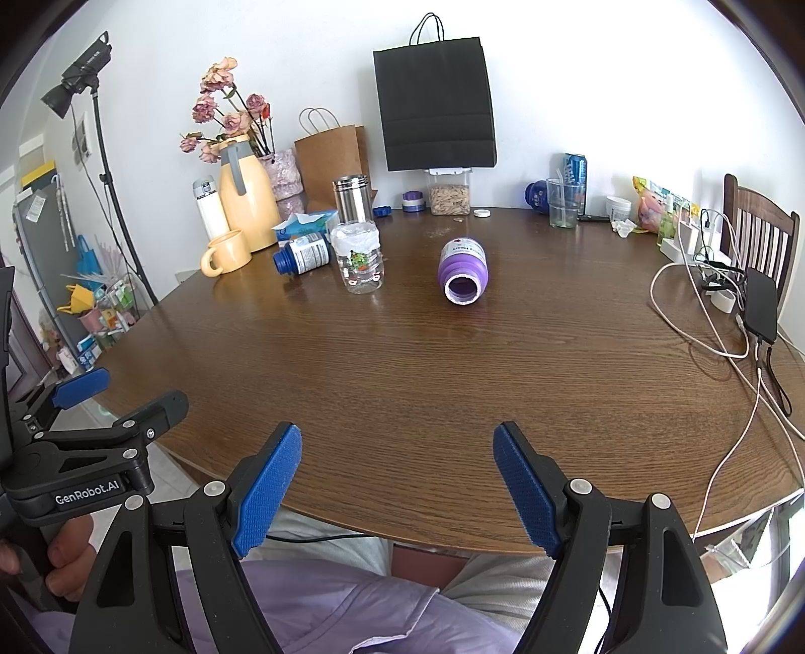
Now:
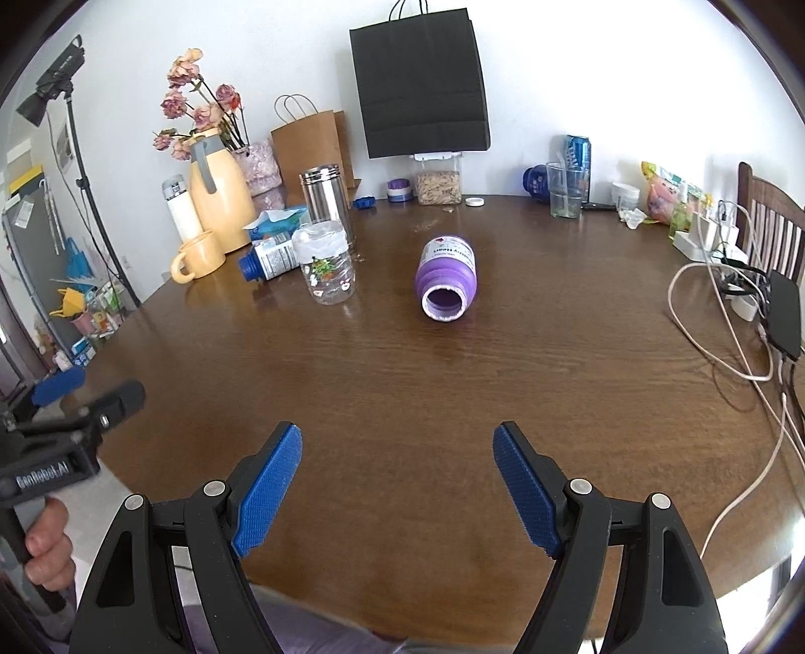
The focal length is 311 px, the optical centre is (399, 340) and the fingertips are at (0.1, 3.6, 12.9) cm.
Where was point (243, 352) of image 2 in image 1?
[271, 341]
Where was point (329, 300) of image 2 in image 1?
[360, 289]
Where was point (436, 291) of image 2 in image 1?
[456, 279]
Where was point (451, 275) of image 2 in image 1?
[469, 267]
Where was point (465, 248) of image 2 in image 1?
[478, 248]
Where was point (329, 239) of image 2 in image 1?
[365, 237]
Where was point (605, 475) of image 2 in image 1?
[598, 417]
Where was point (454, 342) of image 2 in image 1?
[470, 321]
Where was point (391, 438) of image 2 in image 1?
[423, 390]
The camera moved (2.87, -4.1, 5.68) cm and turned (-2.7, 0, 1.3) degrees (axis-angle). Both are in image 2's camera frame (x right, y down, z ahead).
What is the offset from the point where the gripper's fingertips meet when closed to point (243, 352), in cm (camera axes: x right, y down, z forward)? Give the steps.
In image 1: (271, 341)
Lens distortion: too large to triangulate
Depth ≈ 32.8 cm
Right of the camera ≈ -18.0 cm
Down from the camera ≈ 1.4 cm
Offset = (right, down, depth) - fingertips = (-18.0, 1.4, 32.8) - (0.1, 3.6, 12.9) = (-18.1, -2.2, 19.9) cm
Between the fingers? no
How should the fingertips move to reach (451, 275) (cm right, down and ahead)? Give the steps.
In image 1: (469, 267)
Lens distortion: too large to triangulate
Depth ≈ 27.7 cm
Right of the camera ≈ 4.8 cm
Down from the camera ≈ -5.9 cm
Offset = (right, down, depth) - fingertips = (4.8, -5.9, 27.7) - (0.1, 3.6, 12.9) = (4.7, -9.5, 14.8) cm
Between the fingers? no
